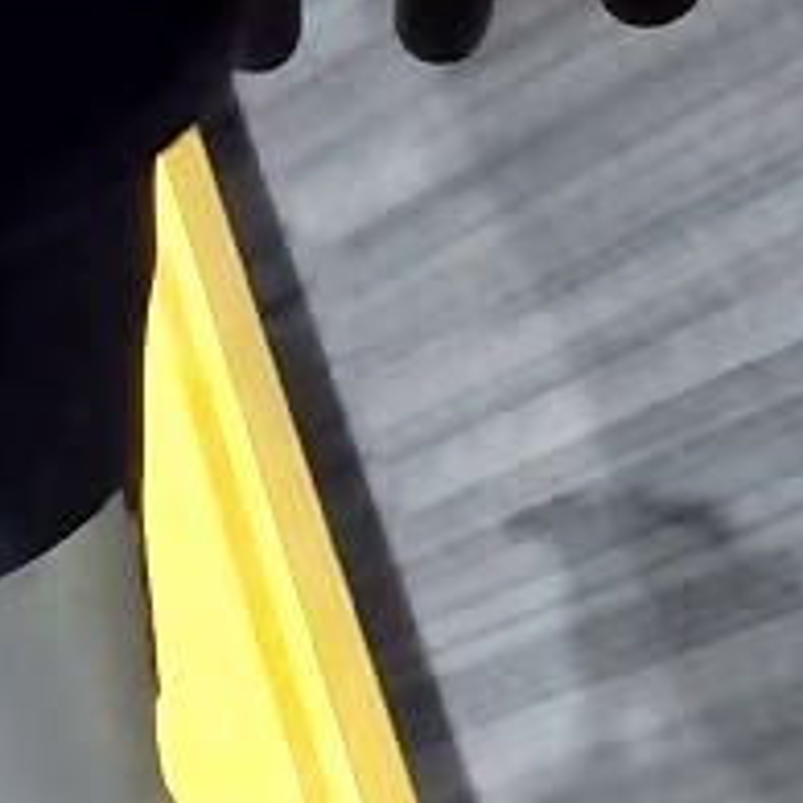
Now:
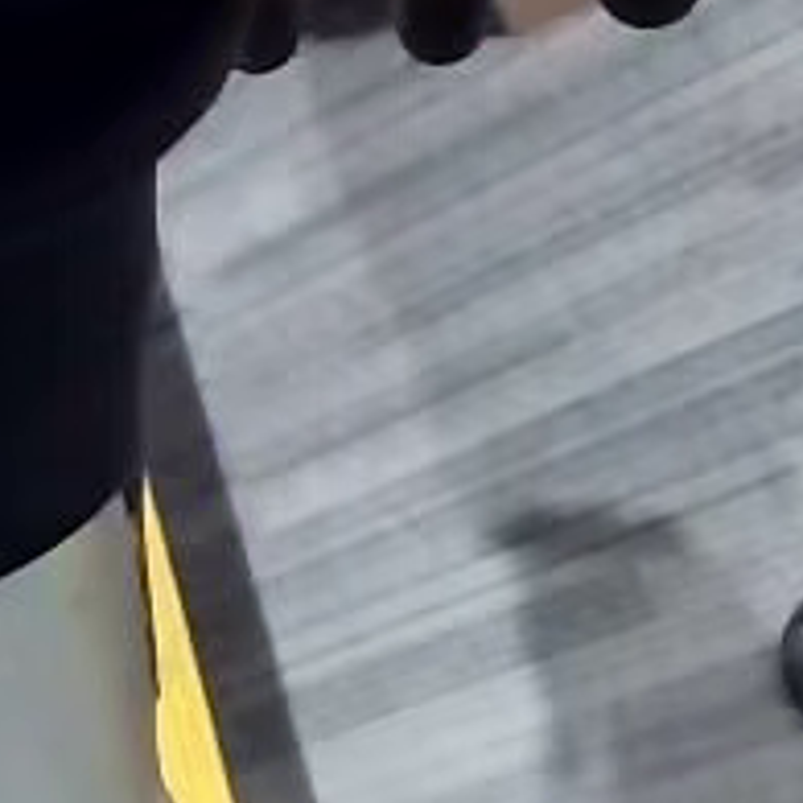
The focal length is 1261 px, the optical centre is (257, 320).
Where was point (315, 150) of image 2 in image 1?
[444, 114]
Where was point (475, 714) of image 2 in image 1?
[639, 700]
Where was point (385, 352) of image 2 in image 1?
[528, 321]
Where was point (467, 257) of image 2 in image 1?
[614, 219]
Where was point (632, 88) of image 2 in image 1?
[791, 32]
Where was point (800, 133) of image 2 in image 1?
out of view
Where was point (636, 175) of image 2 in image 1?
[799, 125]
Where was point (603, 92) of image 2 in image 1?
[759, 38]
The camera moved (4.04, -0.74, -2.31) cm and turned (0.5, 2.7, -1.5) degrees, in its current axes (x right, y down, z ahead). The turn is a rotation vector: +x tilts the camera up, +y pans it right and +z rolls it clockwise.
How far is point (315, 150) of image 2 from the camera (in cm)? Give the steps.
Same point in image 1: (444, 114)
Lens distortion: small
With the camera's turn undone = (444, 114) rotated by (-0.5, -2.7, 1.5) degrees = (389, 131)
Shift in x = 389 − 315 = 74 px
Pixels from centre = 389 − 257 = 132 px
Depth = (focal length × move right − pixels from centre × move ahead) / shift = (1261 × 4.04 − 132 × (-2.31)) / 74 = (5094.44 − (-304.92)) / 74 = 5399.36 / 74 = 73.0 cm
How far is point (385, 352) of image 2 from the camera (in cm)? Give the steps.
Same point in image 1: (528, 321)
Lens distortion: small
With the camera's turn undone = (528, 321) rotated by (-0.5, -2.7, 1.5) degrees = (466, 338)
Shift in x = 466 − 385 = 81 px
Pixels from centre = 466 − 257 = 209 px
Depth = (focal length × move right − pixels from centre × move ahead) / shift = (1261 × 4.04 − 209 × (-2.31)) / 81 = (5094.44 − (-482.79)) / 81 = 5577.23 / 81 = 68.9 cm
